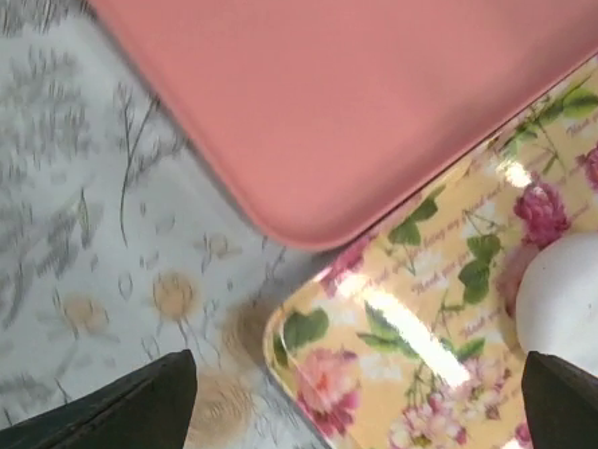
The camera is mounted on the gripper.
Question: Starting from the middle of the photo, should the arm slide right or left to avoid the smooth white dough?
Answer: left

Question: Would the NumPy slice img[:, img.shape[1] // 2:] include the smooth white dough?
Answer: yes

